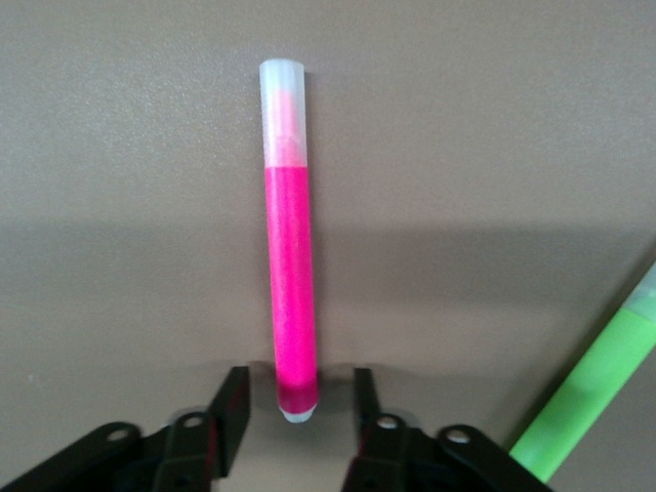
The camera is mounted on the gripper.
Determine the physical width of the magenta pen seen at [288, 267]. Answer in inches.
0.6 in

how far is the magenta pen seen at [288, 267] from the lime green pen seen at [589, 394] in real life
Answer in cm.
12.3 cm

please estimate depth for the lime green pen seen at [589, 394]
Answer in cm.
14.8 cm

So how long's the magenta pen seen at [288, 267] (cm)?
13.4 cm

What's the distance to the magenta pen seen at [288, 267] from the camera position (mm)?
142 mm

